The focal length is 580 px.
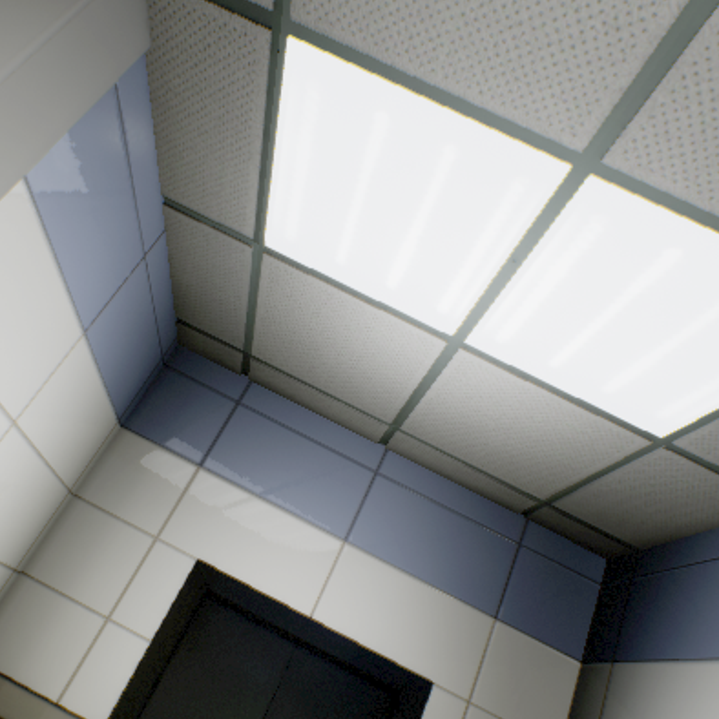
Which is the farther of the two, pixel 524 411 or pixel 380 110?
pixel 524 411

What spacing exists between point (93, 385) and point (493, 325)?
194cm

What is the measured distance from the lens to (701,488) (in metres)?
2.82

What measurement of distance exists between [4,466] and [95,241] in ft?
3.38

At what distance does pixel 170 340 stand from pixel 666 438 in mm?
2763

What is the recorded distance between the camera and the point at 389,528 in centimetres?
354

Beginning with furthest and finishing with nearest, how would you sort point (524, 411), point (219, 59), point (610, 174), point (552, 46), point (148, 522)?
point (148, 522)
point (524, 411)
point (219, 59)
point (610, 174)
point (552, 46)

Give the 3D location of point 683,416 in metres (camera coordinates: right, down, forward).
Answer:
(1.30, 0.25, 2.51)

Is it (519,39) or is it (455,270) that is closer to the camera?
(519,39)

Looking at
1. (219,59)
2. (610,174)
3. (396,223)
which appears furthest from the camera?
(396,223)

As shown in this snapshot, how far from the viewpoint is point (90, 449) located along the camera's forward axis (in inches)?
124

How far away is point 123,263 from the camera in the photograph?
2624mm

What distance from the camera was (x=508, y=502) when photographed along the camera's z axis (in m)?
3.71

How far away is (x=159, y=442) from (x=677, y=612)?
295 centimetres

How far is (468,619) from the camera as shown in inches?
133

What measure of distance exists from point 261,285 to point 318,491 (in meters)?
1.35

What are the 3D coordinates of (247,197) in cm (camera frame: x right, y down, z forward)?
(-48, -66, 251)

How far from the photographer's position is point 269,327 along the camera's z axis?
3225 mm

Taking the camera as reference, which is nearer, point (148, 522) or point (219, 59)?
point (219, 59)

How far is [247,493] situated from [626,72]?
2.72 m

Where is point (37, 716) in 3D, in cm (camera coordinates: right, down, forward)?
(-161, 179, 258)

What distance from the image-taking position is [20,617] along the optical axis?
9.24 ft

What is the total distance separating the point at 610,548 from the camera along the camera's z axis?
3636 millimetres
